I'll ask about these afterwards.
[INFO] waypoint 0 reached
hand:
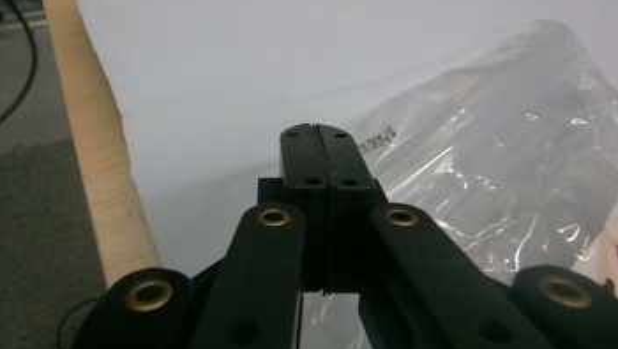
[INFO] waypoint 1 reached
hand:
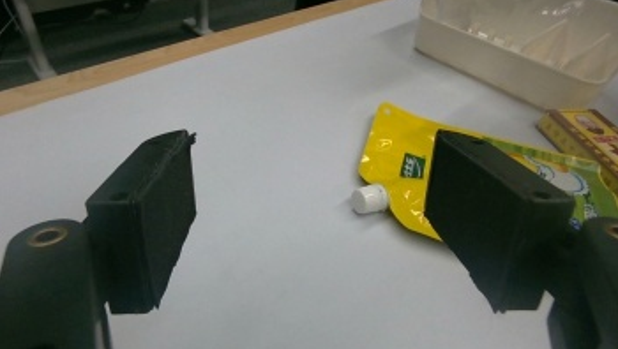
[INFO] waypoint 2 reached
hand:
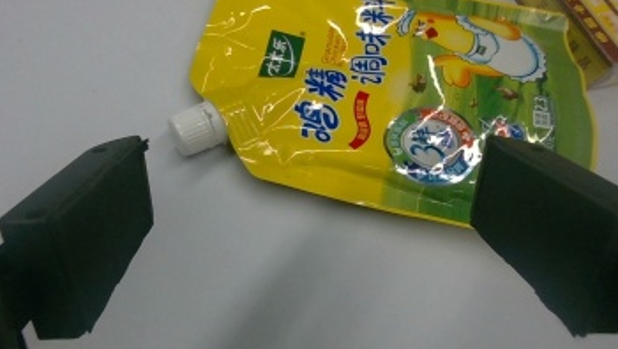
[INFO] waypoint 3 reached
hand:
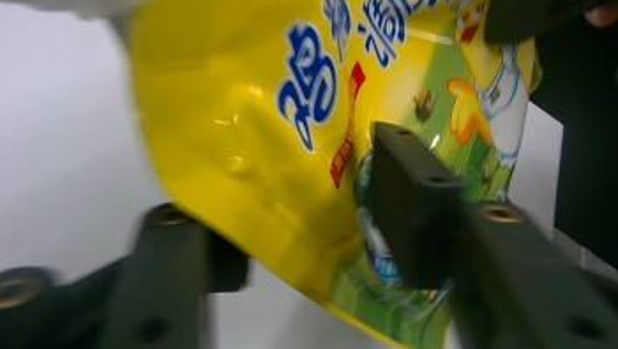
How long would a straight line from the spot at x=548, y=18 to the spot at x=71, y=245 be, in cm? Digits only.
20.0
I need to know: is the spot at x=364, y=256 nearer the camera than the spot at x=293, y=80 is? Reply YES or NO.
NO
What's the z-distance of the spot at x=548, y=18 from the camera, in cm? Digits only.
13.4
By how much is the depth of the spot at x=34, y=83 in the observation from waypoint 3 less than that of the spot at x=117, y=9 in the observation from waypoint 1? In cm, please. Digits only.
176.5
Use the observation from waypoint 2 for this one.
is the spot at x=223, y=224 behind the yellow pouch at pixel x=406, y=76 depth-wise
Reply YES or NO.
NO
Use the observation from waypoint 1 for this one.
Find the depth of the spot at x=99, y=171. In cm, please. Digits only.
29.1
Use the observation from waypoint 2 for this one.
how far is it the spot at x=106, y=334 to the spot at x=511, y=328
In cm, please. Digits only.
16.7
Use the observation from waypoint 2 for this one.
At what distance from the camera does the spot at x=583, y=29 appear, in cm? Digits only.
22.6
